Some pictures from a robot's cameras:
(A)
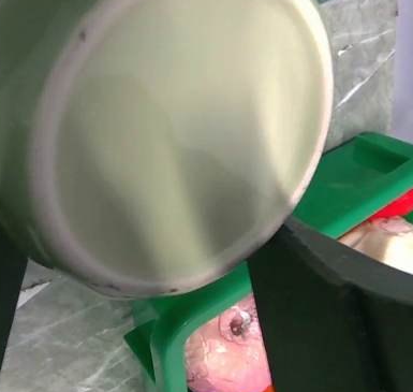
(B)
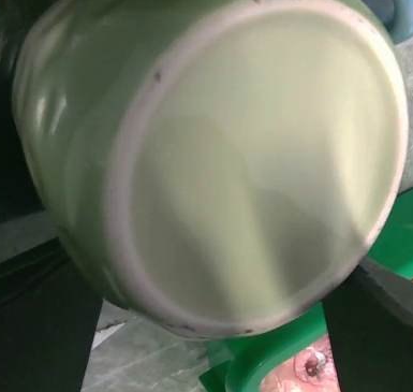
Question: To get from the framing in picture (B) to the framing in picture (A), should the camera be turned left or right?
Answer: Right

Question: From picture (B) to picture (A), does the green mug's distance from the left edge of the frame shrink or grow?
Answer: Shrink

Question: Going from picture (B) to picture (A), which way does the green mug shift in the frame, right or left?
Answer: Left

